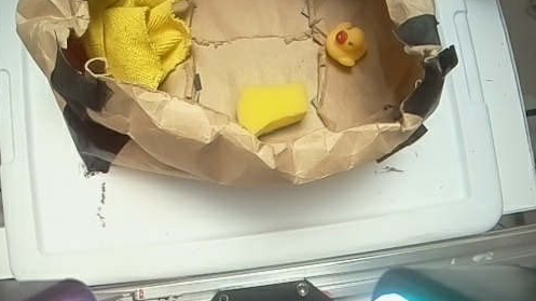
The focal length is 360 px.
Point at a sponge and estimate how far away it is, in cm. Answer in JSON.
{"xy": [273, 108], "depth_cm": 26.6}
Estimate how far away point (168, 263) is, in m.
0.278
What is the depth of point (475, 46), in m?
0.291
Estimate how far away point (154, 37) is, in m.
0.270
